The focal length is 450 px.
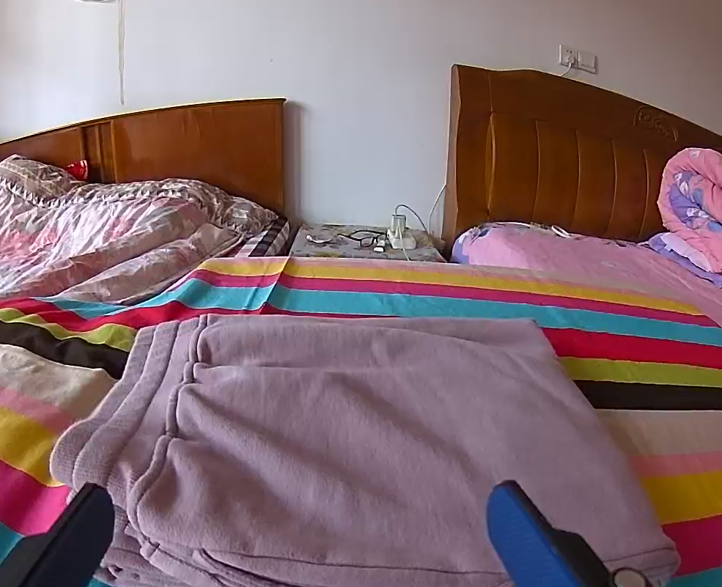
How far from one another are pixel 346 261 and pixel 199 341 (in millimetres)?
372

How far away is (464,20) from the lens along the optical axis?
4.946ft

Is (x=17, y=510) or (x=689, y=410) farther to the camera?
(x=689, y=410)

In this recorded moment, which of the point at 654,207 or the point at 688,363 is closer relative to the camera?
the point at 688,363

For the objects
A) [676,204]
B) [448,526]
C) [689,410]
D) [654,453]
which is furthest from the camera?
[676,204]

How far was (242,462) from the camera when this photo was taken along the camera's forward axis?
0.214 metres

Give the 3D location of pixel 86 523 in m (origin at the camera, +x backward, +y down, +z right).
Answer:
(-0.077, 0.050, -0.060)

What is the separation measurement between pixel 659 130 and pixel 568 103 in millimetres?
486

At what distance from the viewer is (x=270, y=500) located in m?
0.194

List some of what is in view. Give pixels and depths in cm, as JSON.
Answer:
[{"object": "pants", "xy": [348, 459], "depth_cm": 22.5}]

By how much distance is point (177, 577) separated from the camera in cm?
16.9

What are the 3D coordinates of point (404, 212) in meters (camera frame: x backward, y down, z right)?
(-1.782, -0.324, 0.174)

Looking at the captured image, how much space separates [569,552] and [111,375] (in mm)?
385

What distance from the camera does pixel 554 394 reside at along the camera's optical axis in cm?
29.8

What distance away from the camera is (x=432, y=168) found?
5.654ft

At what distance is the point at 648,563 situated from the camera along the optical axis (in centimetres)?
17.0

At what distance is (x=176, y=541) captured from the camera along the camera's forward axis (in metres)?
0.165

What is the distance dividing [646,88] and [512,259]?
129.4 centimetres
